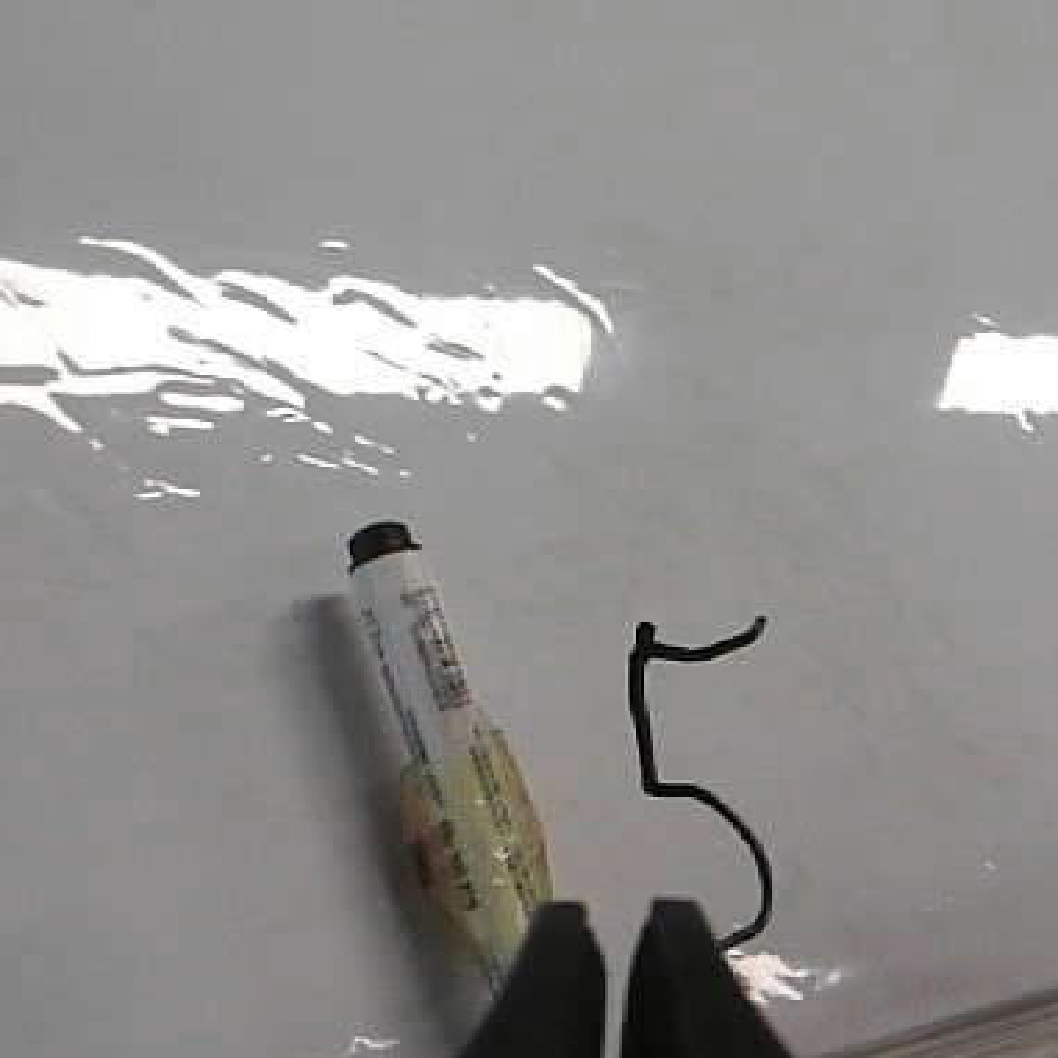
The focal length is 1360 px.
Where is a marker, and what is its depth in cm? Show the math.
Location: (445, 753)
Edges: (396, 769), (502, 730)
Size in the image = √((502 - 396)² + (769 - 730)²) = 113 px
Physical size ≈ 2.3 cm
Depth = focal length × physical size / size in the image = 1360 × 2.3 / 113 = 27.7 cm
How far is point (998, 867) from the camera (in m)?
0.368
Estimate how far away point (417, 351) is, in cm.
31.6
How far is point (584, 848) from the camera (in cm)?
30.7
